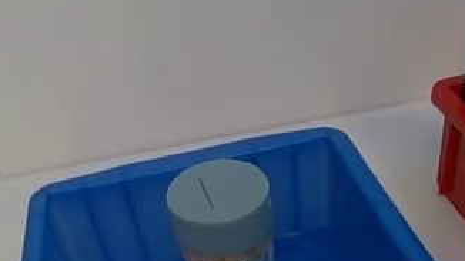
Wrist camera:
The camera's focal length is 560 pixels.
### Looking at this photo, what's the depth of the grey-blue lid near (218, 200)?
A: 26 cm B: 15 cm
A

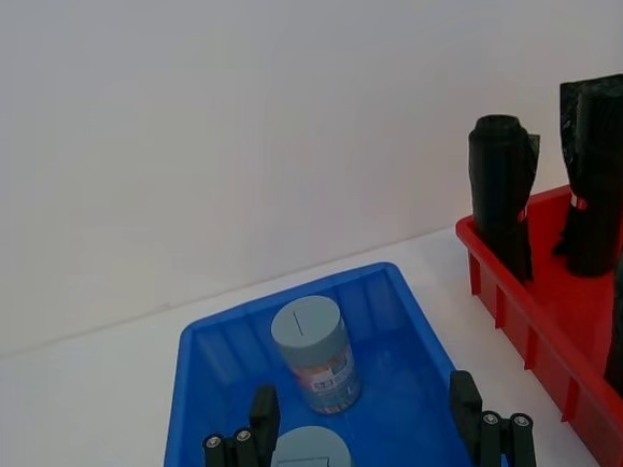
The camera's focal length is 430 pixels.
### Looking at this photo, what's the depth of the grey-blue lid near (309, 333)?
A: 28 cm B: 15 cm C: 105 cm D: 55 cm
A

